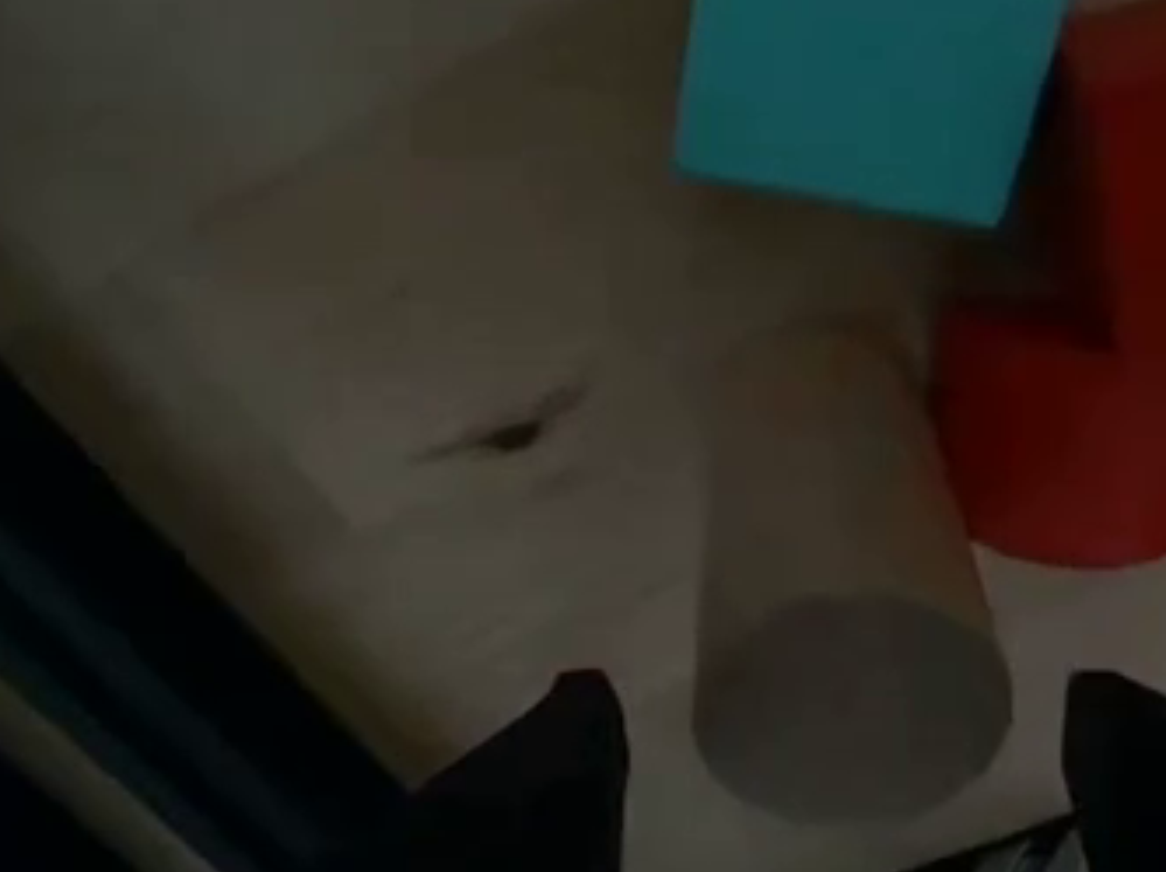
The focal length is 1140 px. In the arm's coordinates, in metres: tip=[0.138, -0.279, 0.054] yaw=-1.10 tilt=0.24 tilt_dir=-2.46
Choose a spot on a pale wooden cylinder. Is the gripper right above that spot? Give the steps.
Pale wooden cylinder: pixel (845, 635)
Where the gripper would land: (859, 718)
Gap right in the image: about -0.002 m
Gap up in the image: about 0.013 m
Image right, in the arm's axes = (cos(yaw), sin(yaw)) = (cos(-1.10), sin(-1.10)) = (0.454, -0.891)
Image up, in the arm's axes = (-sin(yaw), cos(yaw)) = (0.891, 0.454)
Move = gap right * image right + gap up * image up = -0.002 * (0.454, -0.891) + 0.013 * (0.891, 0.454) = (0.011, 0.008) m
New position = tip + move = (0.138, -0.279) + (0.011, 0.008) = (0.149, -0.271) m
Length of the move = sqrt(0.011^2 + 0.008^2) = 0.014 m
Lined up (within 0.02 m)? 0.014 < 0.02, so yes
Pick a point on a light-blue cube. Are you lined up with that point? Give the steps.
Light-blue cube: pixel (873, 50)
Where the gripper would land: (859, 718)
Gap right in the image: about 0.004 m
Gap up in the image: about 0.053 m
Image right, in the arm's axes = (cos(yaw), sin(yaw)) = (cos(-1.10), sin(-1.10)) = (0.454, -0.891)
Image up, in the arm's axes = (-sin(yaw), cos(yaw)) = (0.891, 0.454)
Move = gap right * image right + gap up * image up = 0.004 * (0.454, -0.891) + 0.053 * (0.891, 0.454) = (0.049, 0.020) m
New position = tip + move = (0.138, -0.279) + (0.049, 0.020) = (0.187, -0.259) m
Length of the move = sqrt(0.049^2 + 0.020^2) = 0.053 m
Lined up (within 0.02 m)? 0.053 >= 0.02, so no
